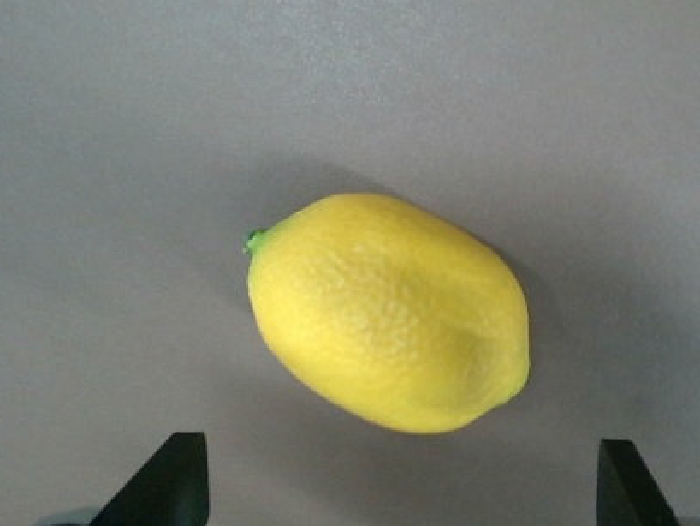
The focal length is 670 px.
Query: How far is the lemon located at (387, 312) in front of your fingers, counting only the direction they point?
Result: 17 mm
